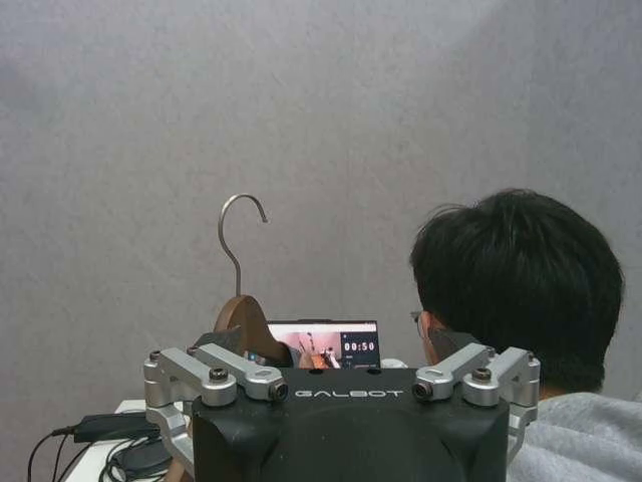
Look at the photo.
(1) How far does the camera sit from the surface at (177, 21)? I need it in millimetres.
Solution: 1101 mm
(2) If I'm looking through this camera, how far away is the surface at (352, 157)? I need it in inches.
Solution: 47.6 in
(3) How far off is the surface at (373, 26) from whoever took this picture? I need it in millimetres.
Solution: 1207 mm
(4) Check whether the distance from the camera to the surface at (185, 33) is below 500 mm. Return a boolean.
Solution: False
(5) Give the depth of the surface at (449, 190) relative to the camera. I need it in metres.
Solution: 1.273 m
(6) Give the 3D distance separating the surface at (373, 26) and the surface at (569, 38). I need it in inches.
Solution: 23.1 in
